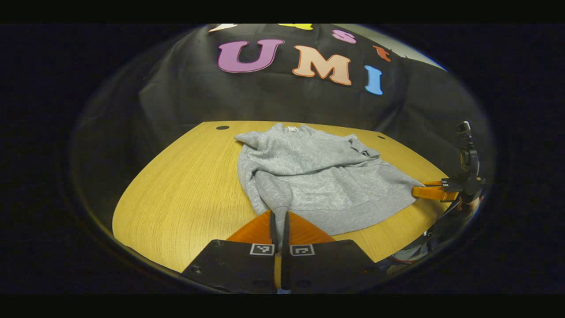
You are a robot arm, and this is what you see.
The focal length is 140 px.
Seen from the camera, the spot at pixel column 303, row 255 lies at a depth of 2.6 in.
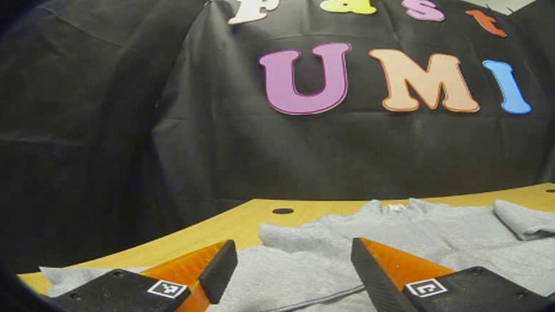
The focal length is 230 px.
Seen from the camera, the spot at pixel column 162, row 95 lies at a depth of 32.3 in.
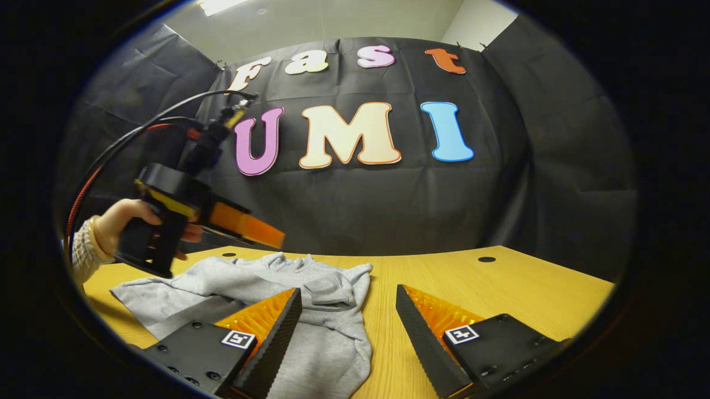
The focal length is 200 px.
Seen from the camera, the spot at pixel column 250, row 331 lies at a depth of 2.7 in.
